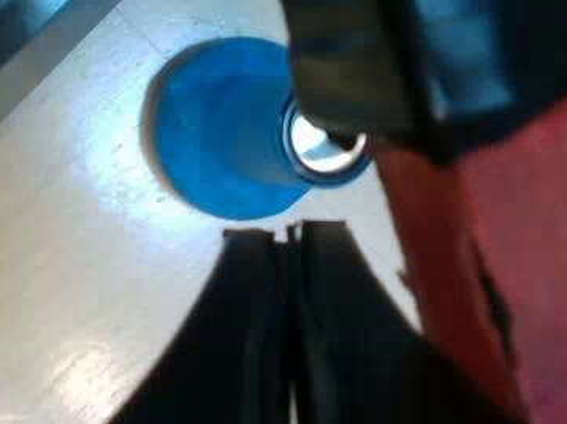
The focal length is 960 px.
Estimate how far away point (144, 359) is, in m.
0.261
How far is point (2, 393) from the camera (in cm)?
24.9
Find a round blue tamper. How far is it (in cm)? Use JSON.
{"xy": [238, 149], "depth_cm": 22.4}
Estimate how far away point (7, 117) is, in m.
0.251
